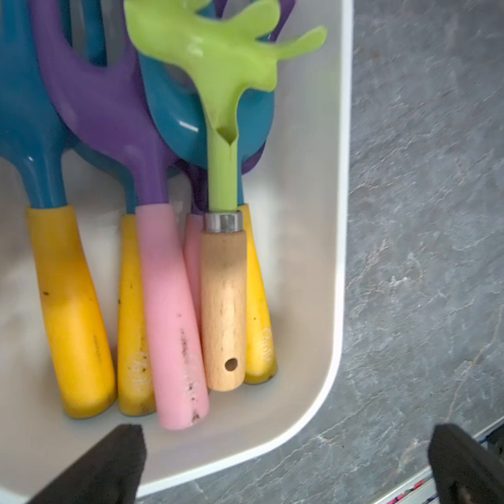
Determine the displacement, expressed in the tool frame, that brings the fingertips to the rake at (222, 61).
left: 2.2cm, then up: 10.1cm, then forward: 7.4cm

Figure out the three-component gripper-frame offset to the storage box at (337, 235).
right: 2.9cm, then up: 3.2cm, then forward: 8.2cm

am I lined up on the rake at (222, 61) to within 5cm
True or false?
false

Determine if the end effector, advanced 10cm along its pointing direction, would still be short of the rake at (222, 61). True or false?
false

